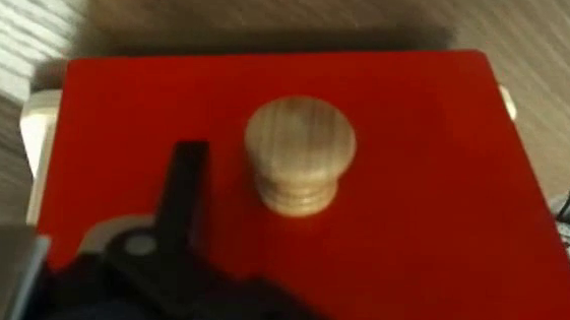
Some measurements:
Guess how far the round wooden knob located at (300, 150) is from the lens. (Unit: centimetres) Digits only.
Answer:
16.1
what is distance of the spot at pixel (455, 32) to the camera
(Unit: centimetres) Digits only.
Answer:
21.8
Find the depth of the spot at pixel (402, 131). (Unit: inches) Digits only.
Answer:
7.4
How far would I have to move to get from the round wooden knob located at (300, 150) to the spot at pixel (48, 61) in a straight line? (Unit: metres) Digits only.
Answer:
0.099
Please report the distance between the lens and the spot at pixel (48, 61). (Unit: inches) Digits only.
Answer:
8.7
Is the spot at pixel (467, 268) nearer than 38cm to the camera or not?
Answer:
yes
